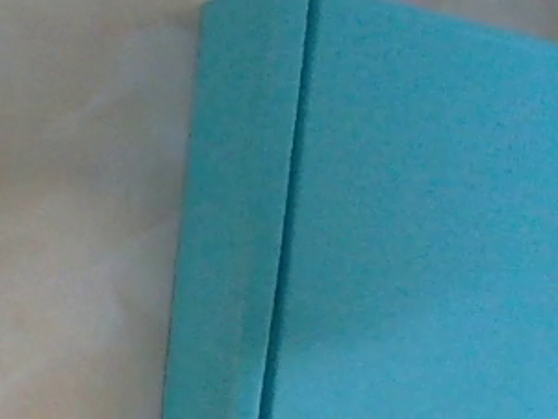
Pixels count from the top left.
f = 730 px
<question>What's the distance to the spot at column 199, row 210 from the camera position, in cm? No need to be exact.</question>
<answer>Roughly 12 cm.</answer>
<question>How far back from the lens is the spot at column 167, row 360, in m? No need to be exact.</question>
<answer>It's about 0.13 m away.</answer>
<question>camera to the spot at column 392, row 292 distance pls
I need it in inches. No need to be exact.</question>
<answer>The spot at column 392, row 292 sits about 5 in away.</answer>
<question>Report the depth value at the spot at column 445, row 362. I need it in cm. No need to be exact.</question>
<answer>About 13 cm.</answer>
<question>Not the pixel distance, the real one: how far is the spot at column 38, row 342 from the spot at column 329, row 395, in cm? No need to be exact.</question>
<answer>5 cm</answer>
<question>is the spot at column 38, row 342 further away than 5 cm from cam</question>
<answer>Yes.</answer>
